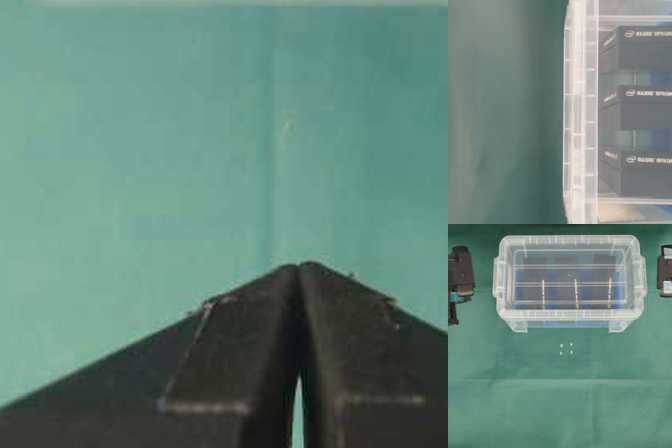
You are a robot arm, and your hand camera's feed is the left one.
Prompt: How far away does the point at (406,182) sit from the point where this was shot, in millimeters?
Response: Approximately 316 mm.

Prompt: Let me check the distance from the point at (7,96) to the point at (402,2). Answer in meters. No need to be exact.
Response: Approximately 0.12 m.

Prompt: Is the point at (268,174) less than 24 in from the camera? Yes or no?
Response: Yes.

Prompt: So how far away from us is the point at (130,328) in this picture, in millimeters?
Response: Approximately 305 mm.

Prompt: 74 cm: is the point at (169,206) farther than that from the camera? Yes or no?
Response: No.

